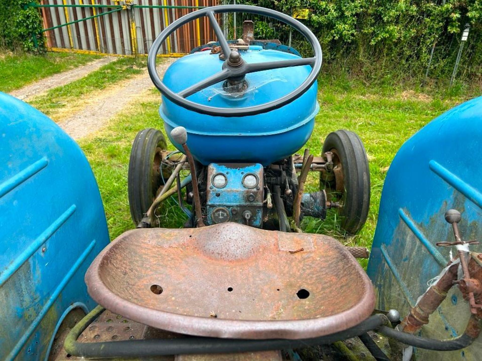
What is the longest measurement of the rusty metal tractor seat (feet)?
I'd put the rusty metal tractor seat at 1.8ft.
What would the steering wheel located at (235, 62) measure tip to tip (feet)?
Around 1.4ft long.
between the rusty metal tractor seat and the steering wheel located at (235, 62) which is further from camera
The steering wheel sits farther back.
